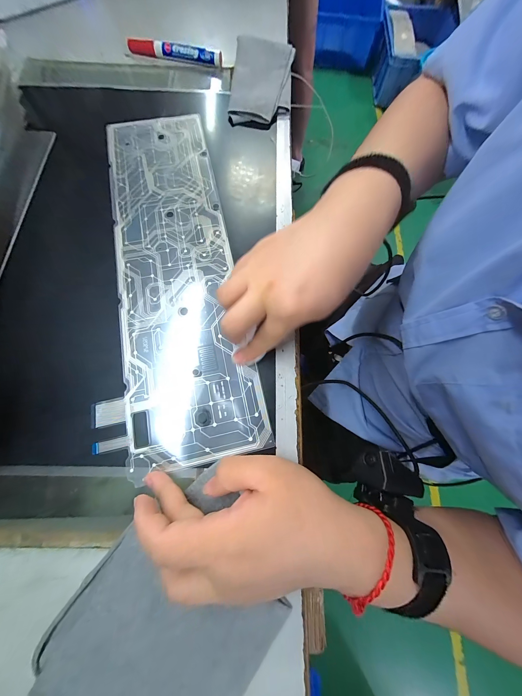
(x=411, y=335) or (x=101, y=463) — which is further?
(x=411, y=335)

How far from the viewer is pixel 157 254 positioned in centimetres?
25.8

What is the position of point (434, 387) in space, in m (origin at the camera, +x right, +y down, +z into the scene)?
(0.172, 0.039, 0.237)

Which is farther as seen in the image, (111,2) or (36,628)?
(111,2)

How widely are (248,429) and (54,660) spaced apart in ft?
0.628

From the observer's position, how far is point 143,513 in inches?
5.95

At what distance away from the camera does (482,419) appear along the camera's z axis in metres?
0.191

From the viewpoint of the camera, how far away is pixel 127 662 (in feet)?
0.506

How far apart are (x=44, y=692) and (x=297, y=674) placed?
0.166 metres

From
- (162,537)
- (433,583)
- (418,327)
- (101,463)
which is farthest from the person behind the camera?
(418,327)

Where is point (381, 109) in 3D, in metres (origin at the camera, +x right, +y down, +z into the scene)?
(0.924, -1.825, 1.826)

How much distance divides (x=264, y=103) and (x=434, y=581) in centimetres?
53.1

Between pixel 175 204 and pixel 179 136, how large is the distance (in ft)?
0.367

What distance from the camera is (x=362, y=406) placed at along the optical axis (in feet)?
1.168

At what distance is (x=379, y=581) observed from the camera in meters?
0.151

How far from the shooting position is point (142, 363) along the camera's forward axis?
0.732 ft

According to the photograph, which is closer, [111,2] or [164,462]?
[164,462]

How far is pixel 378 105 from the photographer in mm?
1852

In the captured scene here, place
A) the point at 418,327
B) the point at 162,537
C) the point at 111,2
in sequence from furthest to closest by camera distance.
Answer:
the point at 111,2 → the point at 418,327 → the point at 162,537

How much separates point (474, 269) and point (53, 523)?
0.395 meters

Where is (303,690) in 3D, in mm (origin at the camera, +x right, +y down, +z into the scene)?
(29, 238, 166)

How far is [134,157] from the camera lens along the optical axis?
29.8 centimetres

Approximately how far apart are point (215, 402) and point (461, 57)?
373 mm
